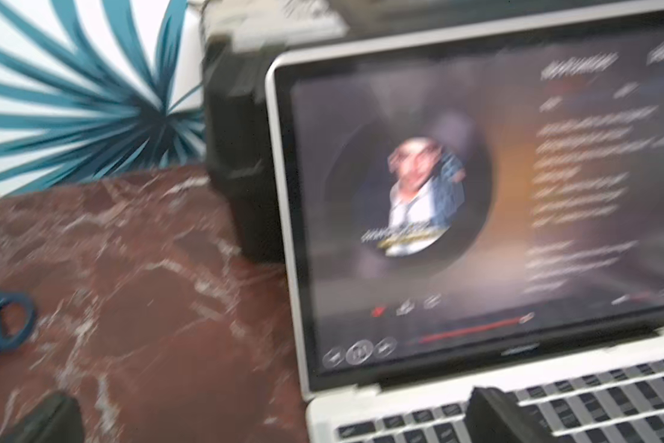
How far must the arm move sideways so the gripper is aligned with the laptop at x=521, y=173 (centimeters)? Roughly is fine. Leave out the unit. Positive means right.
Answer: 14
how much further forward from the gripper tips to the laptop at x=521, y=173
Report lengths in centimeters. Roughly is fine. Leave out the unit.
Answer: 15
